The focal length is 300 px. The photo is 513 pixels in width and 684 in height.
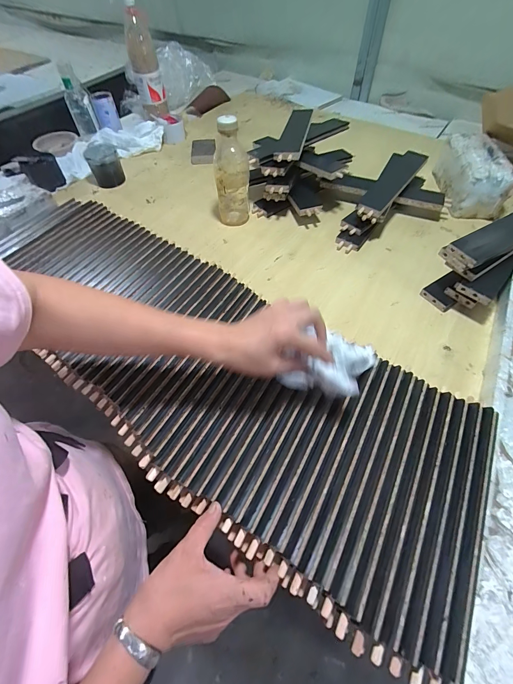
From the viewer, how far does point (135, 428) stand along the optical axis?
15.77 inches

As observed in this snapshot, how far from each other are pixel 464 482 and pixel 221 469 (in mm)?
288

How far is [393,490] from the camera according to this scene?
0.36 meters

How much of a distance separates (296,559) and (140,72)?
1337 millimetres

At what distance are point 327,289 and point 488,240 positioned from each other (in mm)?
281

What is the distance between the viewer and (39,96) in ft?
3.75

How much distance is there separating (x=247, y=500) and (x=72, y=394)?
4.493ft

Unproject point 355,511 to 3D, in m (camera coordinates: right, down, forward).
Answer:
(0.112, 0.191, 0.348)

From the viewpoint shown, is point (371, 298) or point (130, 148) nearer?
point (371, 298)

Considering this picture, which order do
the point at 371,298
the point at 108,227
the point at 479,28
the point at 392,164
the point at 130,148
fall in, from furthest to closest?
the point at 479,28
the point at 130,148
the point at 392,164
the point at 108,227
the point at 371,298

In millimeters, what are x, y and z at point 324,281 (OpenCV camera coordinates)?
(139, -124, 615)

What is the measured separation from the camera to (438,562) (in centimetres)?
32.1

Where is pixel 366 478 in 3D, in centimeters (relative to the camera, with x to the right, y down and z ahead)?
(13.2, 16.2, 36.6)

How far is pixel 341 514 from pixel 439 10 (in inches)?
65.45

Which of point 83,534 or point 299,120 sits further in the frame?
point 299,120

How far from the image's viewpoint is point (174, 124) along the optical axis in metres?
0.92

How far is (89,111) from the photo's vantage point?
89.4 centimetres

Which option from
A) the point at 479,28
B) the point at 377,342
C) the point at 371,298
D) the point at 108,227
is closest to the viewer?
the point at 377,342

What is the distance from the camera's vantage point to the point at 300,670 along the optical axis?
0.93 metres

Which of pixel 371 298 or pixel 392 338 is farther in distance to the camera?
pixel 371 298

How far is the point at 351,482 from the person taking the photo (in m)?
0.36

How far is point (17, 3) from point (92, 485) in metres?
2.67

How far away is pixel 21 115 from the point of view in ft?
3.60
